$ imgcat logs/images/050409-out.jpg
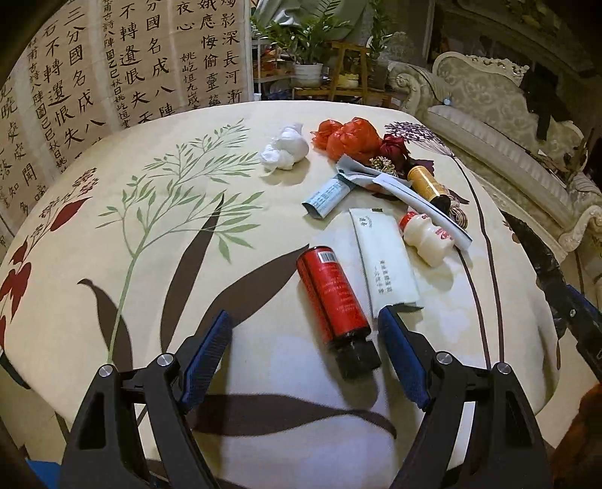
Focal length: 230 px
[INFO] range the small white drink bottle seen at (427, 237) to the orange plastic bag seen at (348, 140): 12 centimetres
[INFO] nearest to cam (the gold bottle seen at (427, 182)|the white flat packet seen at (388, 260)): The white flat packet
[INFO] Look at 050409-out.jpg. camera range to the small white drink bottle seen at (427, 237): 14 centimetres
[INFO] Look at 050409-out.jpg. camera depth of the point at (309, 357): 11 centimetres
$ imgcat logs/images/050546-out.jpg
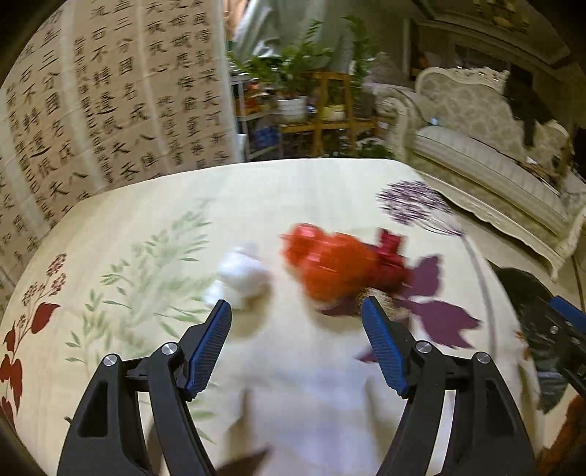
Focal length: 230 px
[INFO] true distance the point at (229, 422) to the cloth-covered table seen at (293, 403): 4 centimetres
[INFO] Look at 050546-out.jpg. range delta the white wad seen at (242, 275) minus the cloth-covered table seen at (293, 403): 3 centimetres
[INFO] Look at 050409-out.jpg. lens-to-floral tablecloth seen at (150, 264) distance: 14 centimetres
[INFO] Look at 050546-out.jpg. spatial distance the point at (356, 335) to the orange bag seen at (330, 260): 6 centimetres
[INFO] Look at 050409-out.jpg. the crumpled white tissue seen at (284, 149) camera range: 20 centimetres
